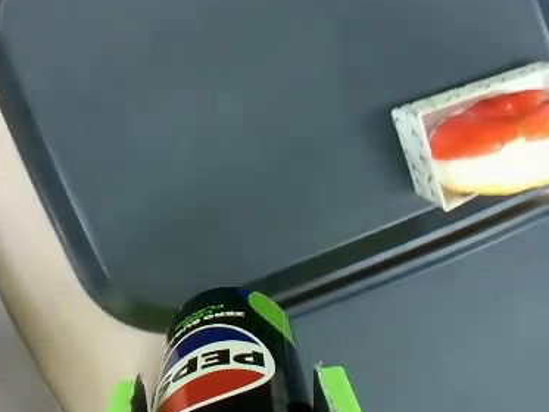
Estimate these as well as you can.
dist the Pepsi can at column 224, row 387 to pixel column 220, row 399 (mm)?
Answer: Somewhere around 6 millimetres.
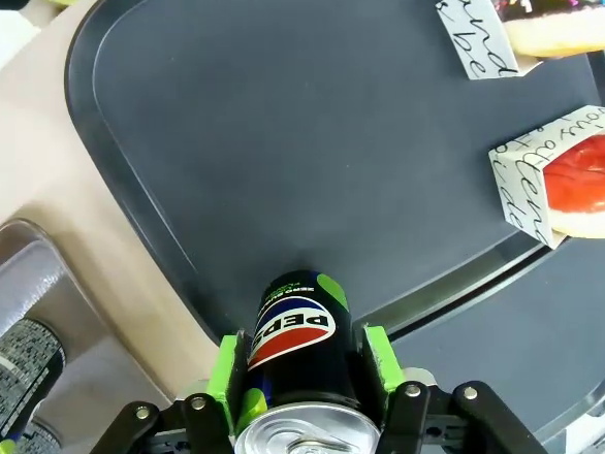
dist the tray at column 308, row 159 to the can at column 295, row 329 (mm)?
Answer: Somewhere around 95 millimetres.
